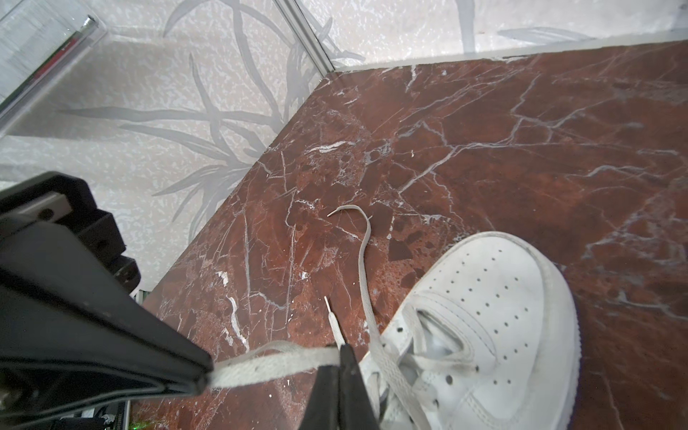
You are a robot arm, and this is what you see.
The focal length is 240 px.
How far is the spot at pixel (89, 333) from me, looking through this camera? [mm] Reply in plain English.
The spot at pixel (89, 333) lies at roughly 79 mm from the camera.
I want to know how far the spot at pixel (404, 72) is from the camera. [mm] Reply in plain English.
The distance between the camera and the spot at pixel (404, 72) comes out to 419 mm.
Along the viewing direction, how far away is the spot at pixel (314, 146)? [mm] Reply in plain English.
The range from the camera to the spot at pixel (314, 146) is 470 mm.
